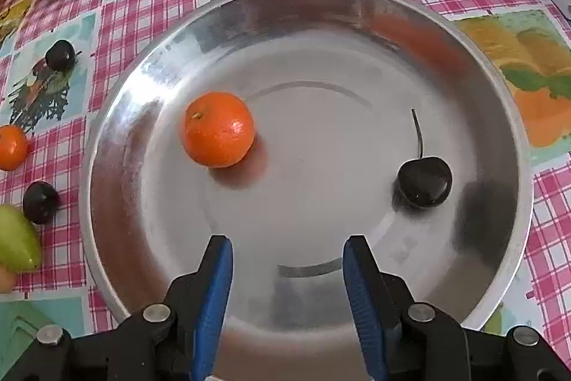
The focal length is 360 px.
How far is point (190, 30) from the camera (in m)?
0.22
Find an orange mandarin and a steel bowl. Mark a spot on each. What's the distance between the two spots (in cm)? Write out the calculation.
Orange mandarin: pixel (219, 129), depth ≈ 17.8 cm
Steel bowl: pixel (479, 78), depth ≈ 17.1 cm
Offset in the image plane ≈ 14.1 cm
Depth offset = 17.8 − 17.1 = 0.7 cm
Straight-line distance = √(offset in the image plane² + depth offset²) = √(14.1² + 0.7²) = 14.1 cm
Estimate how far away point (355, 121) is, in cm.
20.4
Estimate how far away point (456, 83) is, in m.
0.18
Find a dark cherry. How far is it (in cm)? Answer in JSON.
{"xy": [424, 180], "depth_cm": 16.3}
